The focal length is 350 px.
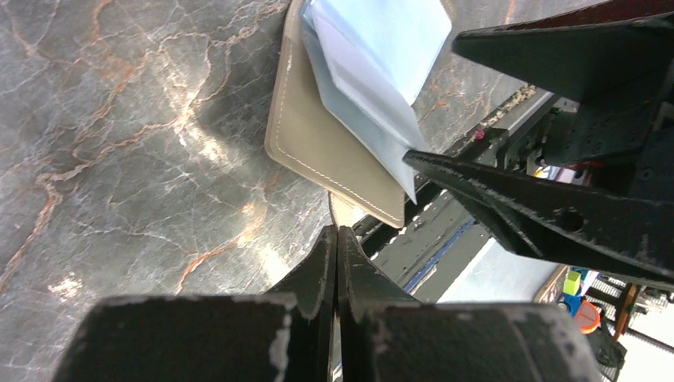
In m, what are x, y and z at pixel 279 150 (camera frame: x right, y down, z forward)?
(-0.027, -0.018, 0.146)

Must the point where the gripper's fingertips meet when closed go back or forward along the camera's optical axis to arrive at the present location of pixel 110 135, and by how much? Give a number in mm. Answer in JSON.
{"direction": "back", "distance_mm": 22}

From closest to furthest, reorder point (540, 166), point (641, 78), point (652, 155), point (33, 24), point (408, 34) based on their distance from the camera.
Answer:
point (33, 24) < point (652, 155) < point (641, 78) < point (408, 34) < point (540, 166)

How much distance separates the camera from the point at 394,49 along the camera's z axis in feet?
0.653

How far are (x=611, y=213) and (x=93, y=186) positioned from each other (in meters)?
0.182

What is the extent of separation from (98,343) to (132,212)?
0.414 feet

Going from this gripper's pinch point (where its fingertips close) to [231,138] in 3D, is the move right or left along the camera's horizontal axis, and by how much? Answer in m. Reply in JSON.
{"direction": "left", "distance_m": 0.049}

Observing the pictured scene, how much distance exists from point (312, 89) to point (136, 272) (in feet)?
0.372

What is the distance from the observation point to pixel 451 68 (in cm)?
25.6

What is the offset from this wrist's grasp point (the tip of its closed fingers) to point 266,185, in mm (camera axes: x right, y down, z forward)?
(-37, -22, 29)

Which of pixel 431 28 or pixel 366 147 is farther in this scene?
pixel 431 28

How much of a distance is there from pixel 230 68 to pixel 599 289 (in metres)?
3.777

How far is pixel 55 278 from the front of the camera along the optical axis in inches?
5.04

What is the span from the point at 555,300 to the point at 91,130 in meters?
0.785

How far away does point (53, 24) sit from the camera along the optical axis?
109 mm

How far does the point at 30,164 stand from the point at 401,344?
5.52 inches

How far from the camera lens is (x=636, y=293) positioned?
2.551 m

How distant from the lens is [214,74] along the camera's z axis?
5.74 inches

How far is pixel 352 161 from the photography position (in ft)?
0.580

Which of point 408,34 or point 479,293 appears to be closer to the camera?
point 408,34

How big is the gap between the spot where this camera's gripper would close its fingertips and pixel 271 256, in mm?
61

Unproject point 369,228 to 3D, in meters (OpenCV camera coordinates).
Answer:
(0.020, 0.026, 0.258)

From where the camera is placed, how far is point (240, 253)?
17.9cm

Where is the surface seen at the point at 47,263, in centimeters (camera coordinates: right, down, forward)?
(-10.8, 2.6, 12.5)

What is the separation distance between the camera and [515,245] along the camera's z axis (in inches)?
6.79

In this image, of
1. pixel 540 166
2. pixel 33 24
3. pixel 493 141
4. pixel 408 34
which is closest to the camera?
pixel 33 24

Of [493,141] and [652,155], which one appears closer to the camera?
[652,155]
